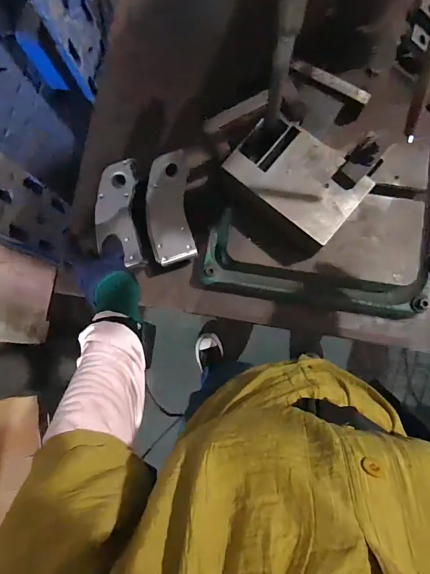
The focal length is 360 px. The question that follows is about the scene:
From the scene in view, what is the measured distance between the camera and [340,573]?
0.177 m

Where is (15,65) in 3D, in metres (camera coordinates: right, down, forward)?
(-0.438, -0.487, 0.795)

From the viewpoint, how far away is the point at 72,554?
0.704 ft

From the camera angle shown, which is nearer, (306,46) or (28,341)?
(306,46)

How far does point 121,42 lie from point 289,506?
2.803ft

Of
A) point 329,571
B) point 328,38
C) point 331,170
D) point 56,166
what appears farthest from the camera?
point 56,166

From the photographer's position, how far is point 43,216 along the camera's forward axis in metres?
0.813

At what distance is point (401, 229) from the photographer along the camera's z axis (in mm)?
560

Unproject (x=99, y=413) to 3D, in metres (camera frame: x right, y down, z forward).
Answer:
(-0.122, 0.133, 0.381)

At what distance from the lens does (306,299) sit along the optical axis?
2.049 ft

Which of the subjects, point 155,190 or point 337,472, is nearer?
point 337,472

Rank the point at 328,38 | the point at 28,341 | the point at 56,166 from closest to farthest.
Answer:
the point at 328,38
the point at 56,166
the point at 28,341

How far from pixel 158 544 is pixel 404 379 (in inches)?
51.05

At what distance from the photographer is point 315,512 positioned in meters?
0.201

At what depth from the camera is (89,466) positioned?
1.018 feet

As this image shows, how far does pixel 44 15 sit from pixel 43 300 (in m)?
0.816

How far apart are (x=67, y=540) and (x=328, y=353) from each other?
4.030 feet

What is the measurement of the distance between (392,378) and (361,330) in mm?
824

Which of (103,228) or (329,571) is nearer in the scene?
(329,571)

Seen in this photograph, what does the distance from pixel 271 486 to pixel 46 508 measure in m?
0.159

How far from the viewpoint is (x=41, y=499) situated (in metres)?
0.261

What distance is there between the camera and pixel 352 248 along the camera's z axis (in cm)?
57.2

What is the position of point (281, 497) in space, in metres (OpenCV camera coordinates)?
(0.039, 0.124, 0.212)
